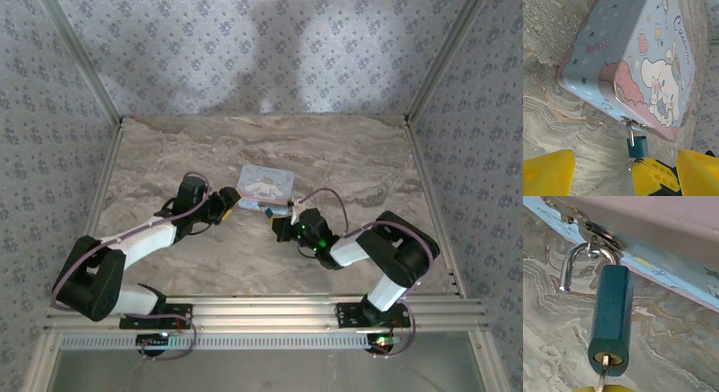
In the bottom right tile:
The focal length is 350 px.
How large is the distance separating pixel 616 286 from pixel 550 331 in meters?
0.097

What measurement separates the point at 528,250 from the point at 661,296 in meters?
0.110

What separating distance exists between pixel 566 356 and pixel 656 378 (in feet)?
0.165

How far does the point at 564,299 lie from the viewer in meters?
0.187

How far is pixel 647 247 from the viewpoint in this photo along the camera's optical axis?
9.9 cm

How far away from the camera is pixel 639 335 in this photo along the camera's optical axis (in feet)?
0.500

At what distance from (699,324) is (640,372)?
0.031 meters

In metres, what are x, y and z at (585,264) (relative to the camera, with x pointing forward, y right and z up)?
(0.190, -0.020, 0.016)

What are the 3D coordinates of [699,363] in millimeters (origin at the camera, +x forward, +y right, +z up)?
(133, 29, -26)

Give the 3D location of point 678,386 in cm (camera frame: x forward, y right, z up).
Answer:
(13.4, 2.2, -3.5)

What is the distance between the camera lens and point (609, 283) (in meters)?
0.096

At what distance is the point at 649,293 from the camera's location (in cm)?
15.9

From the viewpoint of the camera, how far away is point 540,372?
6.84 inches

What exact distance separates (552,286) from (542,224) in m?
0.055

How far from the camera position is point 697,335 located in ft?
0.454

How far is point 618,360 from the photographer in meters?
0.096

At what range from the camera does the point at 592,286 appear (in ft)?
0.589

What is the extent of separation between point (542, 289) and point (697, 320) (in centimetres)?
9.7
